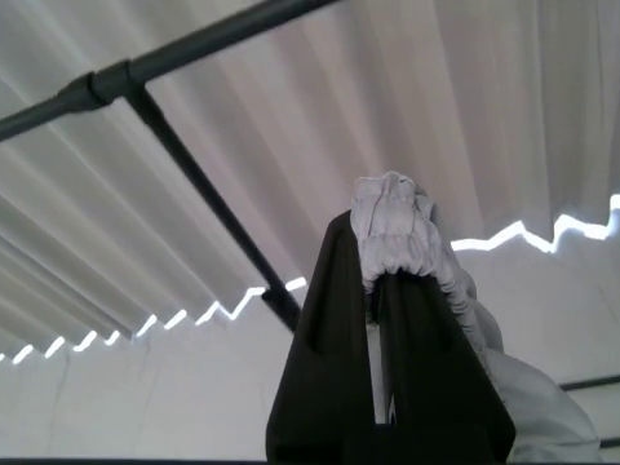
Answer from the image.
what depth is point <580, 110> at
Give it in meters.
Its depth is about 1.08 m.

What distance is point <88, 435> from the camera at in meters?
That's 1.58 m.

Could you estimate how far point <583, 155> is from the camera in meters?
It's 1.17 m away.

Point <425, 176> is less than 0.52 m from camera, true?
nope

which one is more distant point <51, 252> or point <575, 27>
Looks like point <51, 252>.

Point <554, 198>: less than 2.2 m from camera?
yep

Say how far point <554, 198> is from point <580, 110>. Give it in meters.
roughly 0.29 m

